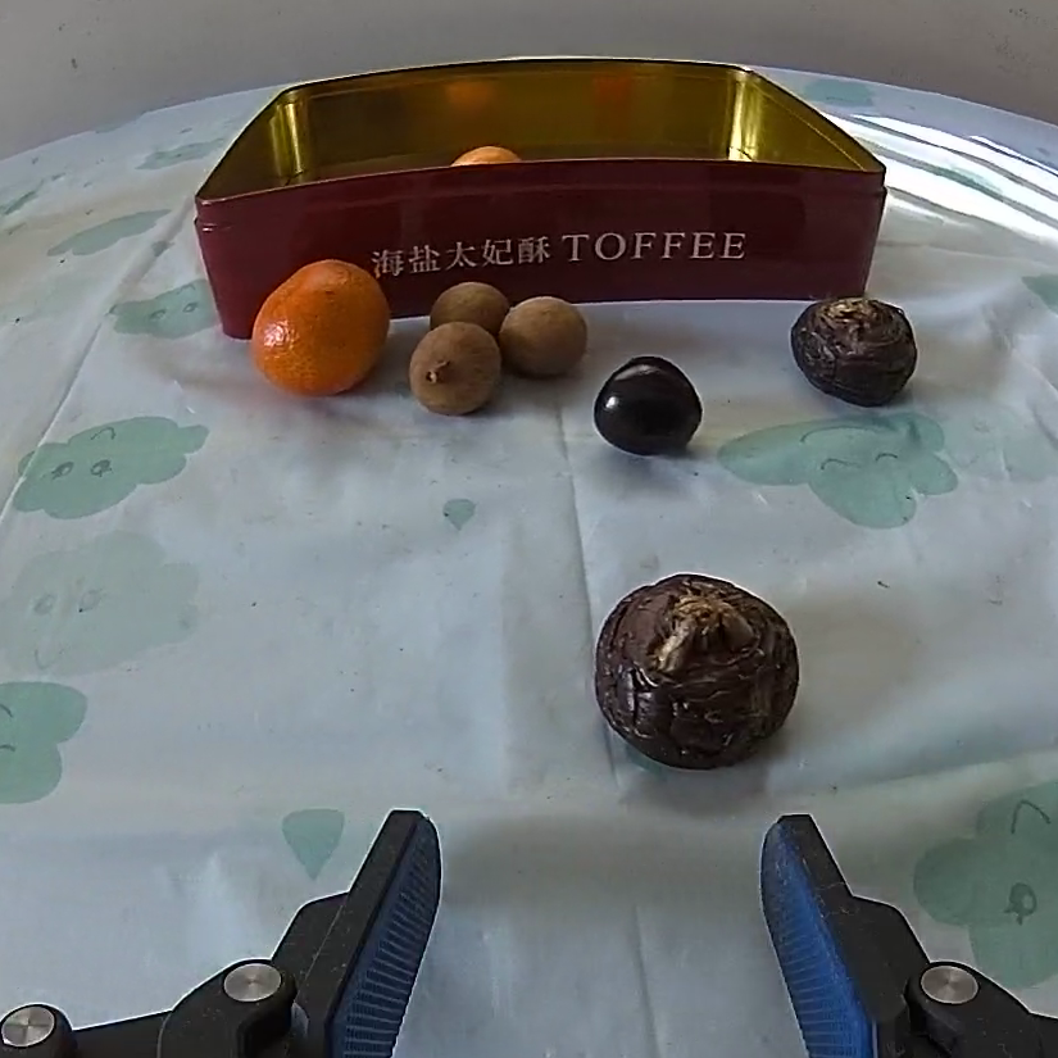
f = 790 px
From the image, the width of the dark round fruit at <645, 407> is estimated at 1 inch.
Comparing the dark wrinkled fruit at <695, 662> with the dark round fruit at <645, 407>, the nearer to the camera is the dark wrinkled fruit.
